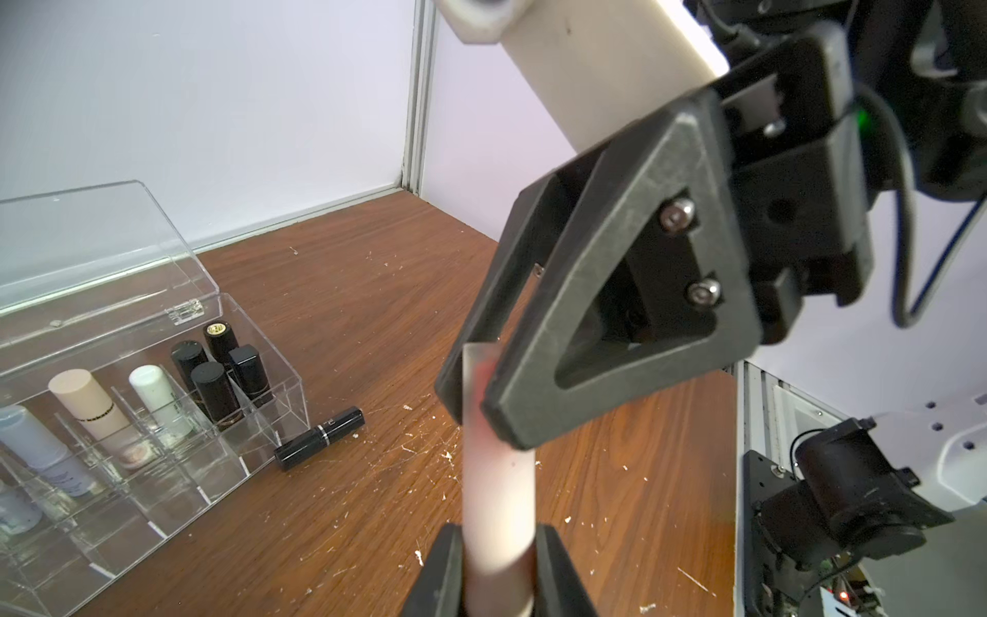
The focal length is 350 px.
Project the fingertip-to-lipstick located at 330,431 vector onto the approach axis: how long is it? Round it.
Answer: 18 cm more.
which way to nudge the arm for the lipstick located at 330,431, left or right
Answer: Left, judging by the image.
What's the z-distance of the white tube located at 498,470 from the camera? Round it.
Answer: Somewhere near 8 cm.
